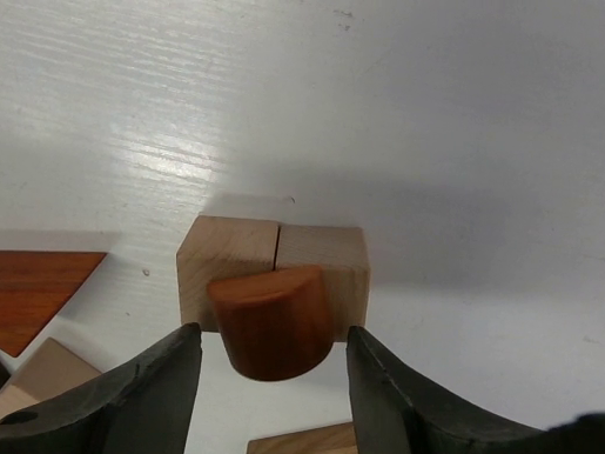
To start with the rightmost of the two items in the image, which should the arm pick up, the red triangle or the tan block at pixel (338,249)?
the tan block
Cropping steadily from the left border, which object starts losing pixels first: the red triangle or the tan block at pixel (338,249)?
the red triangle
